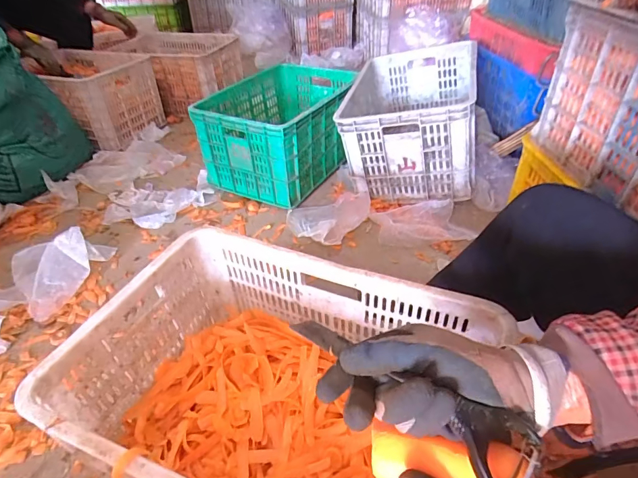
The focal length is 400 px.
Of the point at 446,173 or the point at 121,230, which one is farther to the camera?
the point at 121,230

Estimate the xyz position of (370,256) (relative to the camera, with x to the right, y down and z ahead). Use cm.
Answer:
(13.1, 4.4, 101.7)

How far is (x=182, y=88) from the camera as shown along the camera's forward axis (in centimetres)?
170.7

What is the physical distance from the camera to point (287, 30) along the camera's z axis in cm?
251.7

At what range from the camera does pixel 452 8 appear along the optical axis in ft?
5.96

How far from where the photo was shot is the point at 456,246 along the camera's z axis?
1.01 metres

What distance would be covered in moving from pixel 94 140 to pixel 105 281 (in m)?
0.79

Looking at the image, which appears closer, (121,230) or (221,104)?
(121,230)

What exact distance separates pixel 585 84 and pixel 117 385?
2.989 feet

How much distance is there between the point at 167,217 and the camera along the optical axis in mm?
1126

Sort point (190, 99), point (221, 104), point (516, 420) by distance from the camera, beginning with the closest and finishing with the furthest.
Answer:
point (516, 420), point (221, 104), point (190, 99)

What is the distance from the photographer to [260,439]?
1.885ft

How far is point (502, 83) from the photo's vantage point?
1.28 metres

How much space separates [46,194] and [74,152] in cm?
16.9

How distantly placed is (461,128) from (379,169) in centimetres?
23.4

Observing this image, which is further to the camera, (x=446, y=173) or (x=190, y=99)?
(x=190, y=99)

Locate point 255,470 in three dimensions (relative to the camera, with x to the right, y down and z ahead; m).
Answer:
(-0.090, 0.327, 0.558)

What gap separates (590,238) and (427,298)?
206 mm

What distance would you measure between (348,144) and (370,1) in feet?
4.46

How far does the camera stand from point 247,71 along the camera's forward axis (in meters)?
2.45

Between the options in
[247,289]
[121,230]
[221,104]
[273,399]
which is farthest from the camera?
[221,104]

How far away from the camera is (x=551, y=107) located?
30.43 inches

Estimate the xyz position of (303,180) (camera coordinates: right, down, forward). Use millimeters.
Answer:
(-48, -174, 1188)
